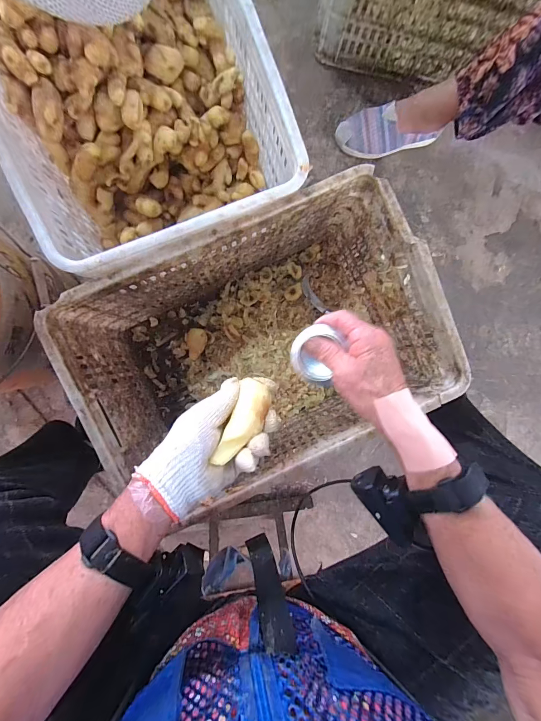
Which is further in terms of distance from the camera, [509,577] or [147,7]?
[147,7]

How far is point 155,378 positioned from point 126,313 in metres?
0.168

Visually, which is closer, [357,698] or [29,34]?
[357,698]

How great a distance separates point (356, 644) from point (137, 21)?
0.849 metres

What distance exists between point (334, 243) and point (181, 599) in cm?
65.9

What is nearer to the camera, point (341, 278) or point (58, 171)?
point (58, 171)

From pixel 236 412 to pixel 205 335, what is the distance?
0.372 m

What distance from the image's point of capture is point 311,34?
704 millimetres

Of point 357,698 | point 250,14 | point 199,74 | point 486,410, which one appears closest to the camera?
point 357,698

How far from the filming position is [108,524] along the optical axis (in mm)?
278

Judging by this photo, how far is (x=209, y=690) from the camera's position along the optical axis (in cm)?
23.5

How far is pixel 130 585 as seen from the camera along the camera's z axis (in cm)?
27.8

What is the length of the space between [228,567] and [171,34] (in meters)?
0.882

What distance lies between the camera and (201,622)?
34.8 cm

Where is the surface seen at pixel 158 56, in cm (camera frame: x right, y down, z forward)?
(-16.9, -45.9, 47.9)

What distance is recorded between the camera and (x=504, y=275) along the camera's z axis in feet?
2.476

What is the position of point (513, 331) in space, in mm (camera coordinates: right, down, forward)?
(584, -70, 763)

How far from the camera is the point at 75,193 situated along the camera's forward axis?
0.565m

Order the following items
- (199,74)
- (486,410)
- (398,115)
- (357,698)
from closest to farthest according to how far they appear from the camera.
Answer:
1. (357,698)
2. (199,74)
3. (398,115)
4. (486,410)

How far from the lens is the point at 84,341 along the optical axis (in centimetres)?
49.5

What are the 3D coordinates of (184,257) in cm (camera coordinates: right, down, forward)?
(-11.8, -14.1, 43.6)

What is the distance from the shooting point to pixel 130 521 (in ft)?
0.920

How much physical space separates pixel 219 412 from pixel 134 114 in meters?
0.466
